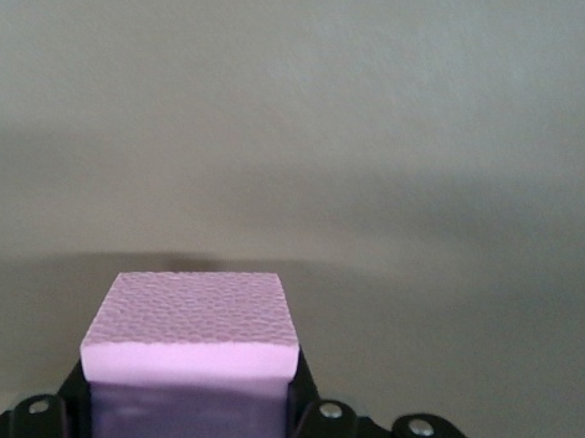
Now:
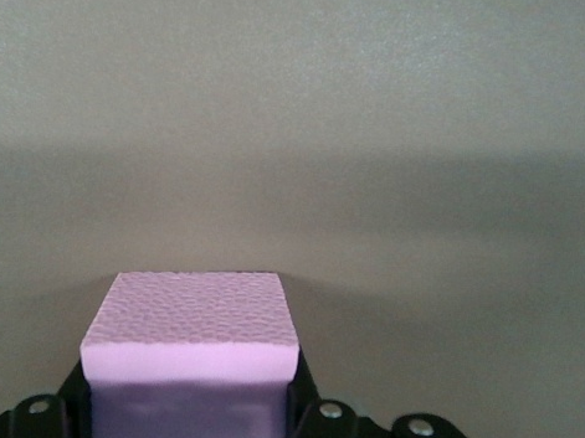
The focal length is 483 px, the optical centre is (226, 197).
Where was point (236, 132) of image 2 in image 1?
[345, 265]
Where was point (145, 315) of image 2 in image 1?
moved
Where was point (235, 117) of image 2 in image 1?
[346, 255]
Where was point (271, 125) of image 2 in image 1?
[370, 262]
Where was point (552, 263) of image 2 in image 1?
[557, 368]
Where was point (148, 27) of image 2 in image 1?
[292, 189]
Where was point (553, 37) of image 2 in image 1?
[571, 212]
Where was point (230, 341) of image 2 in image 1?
moved
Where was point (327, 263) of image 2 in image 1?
[398, 361]
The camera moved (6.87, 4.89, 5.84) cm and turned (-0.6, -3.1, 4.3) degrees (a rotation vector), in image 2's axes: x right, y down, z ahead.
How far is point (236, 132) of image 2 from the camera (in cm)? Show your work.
In image 1: (345, 265)
Lens distortion: small
Corrected for the turn = (345, 265) rotated by (0.6, 3.1, -4.3) degrees = (378, 251)
Disparity in x = 378 − 236 = 142 px
Pixels from centre = 378 − 226 = 152 px
Depth = (focal length × move right − pixels from centre × move ahead) / disparity = (483 × 6.87 − 152 × 5.84) / 142 = (3318.21 − 887.68) / 142 = 2430.53 / 142 = 17.1 cm
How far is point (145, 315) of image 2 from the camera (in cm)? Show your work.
In image 1: it moved, so can't triangulate
Depth ≈ 13.6 cm
